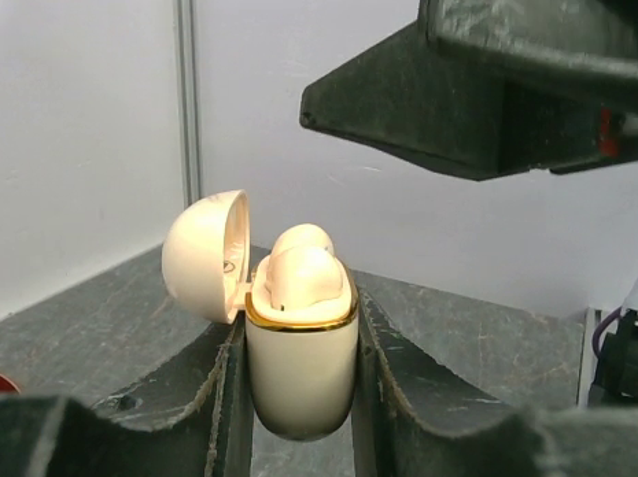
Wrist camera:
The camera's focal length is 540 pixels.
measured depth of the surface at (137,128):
91.7cm
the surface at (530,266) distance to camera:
81.0cm
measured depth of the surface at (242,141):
98.4cm
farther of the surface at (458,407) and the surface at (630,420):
the surface at (458,407)
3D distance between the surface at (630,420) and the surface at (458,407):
4.3cm
